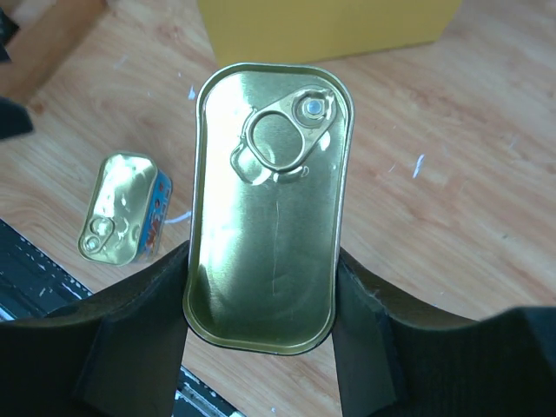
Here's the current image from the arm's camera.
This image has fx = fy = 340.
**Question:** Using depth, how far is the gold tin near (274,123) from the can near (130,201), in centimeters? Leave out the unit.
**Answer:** 22

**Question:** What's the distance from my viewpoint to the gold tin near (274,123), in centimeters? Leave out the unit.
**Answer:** 12

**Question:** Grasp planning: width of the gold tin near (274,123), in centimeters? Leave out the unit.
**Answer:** 5

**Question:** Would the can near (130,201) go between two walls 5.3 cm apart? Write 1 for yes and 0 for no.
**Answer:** 0

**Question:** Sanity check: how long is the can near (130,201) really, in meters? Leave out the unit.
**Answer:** 0.10

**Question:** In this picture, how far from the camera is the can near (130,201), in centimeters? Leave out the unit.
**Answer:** 30

